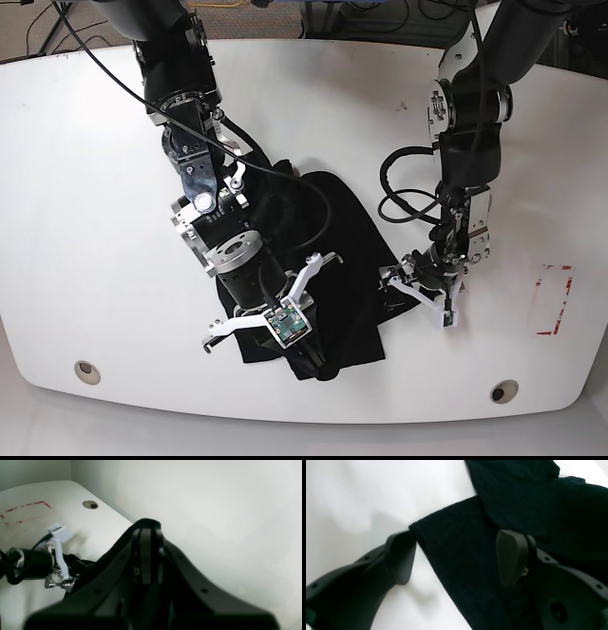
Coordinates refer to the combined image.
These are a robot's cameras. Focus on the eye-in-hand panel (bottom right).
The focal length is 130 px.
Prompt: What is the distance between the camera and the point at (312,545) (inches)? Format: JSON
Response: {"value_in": 4.2}

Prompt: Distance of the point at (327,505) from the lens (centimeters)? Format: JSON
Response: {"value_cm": 11.5}

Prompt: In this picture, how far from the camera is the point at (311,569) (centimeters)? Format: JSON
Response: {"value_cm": 10.4}

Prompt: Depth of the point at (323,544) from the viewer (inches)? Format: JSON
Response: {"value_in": 4.3}

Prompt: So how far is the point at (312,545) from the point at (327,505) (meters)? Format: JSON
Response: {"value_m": 0.038}

